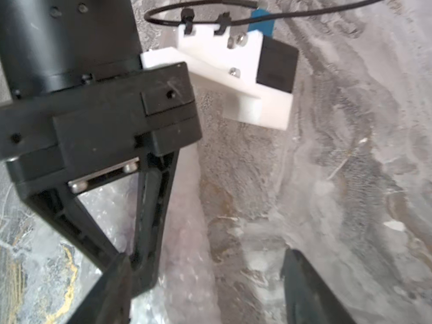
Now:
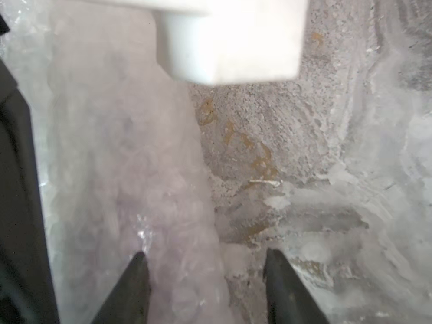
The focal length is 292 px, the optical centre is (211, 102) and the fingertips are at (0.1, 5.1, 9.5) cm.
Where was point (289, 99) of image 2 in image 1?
[246, 164]
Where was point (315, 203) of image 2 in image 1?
[259, 232]
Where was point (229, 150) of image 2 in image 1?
[204, 195]
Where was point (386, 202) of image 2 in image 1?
[300, 232]
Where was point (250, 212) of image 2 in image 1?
[216, 238]
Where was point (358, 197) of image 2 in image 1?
[284, 229]
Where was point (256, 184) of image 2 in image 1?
[222, 219]
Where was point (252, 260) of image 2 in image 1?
[217, 271]
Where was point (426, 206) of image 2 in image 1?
[321, 235]
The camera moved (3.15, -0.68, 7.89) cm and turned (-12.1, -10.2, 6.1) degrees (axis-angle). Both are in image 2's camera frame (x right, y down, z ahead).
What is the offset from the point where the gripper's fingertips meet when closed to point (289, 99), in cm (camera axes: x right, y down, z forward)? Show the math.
Same point in image 1: (246, 164)
Lens distortion: small, but non-square pixels can throw off triangulation
Depth by eye ≈ 15.6 cm
Right of the camera = (x - centre x) * depth / focal length = (289 - 211) * 15.6 / 292 = 4.2 cm
Down from the camera = (y - centre y) * depth / focal length = (99 - 102) * 15.6 / 292 = -0.2 cm
From the fingertips = (right, down, depth) - fingertips = (4.2, -0.2, 15.6) - (0.1, 5.1, 9.5) = (4.1, -5.3, 6.1) cm
Is that point where the fingertips would close? no
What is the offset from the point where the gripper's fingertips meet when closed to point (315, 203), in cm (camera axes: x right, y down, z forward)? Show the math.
Same point in image 1: (259, 232)
Lens distortion: small, but non-square pixels can throw off triangulation
Depth by eye ≈ 13.5 cm
Right of the camera ≈ 4.9 cm
Down from the camera ≈ 4.4 cm
From the fingertips = (right, down, depth) - fingertips = (4.9, 4.4, 13.5) - (0.1, 5.1, 9.5) = (4.8, -0.7, 4.0) cm
Is that point where the fingertips would close? no
